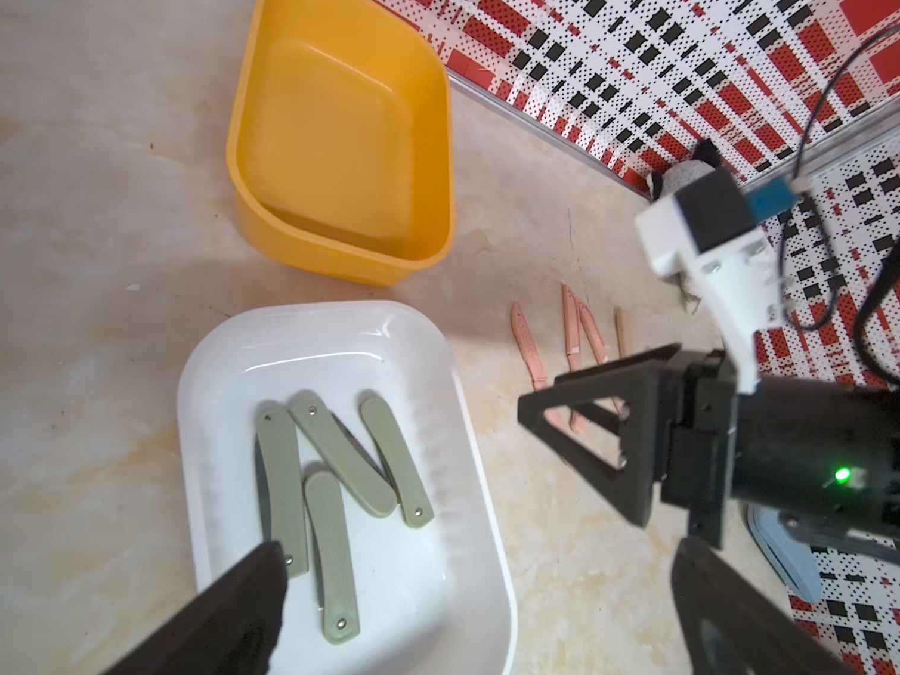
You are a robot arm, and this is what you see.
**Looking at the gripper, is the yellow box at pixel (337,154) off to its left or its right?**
Left, that's it.

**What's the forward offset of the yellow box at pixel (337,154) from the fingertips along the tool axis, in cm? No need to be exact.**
Approx. 33 cm.

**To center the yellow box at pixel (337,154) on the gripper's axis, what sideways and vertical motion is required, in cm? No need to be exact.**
It's 13 cm to the left and 6 cm up in the gripper's frame.

